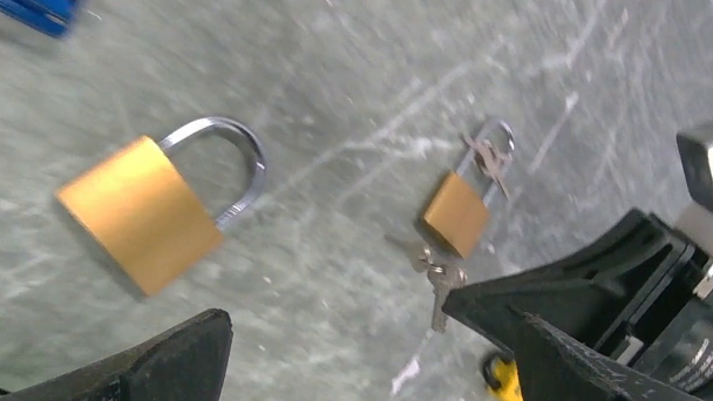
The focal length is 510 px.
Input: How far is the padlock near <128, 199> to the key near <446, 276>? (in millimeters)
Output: approx. 176 mm
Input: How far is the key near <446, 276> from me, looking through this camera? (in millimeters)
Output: approx. 305 mm
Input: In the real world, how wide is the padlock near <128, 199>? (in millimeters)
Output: approx. 66 mm
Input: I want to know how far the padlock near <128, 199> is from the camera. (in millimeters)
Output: approx. 244 mm
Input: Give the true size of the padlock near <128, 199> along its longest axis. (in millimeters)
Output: approx. 102 mm
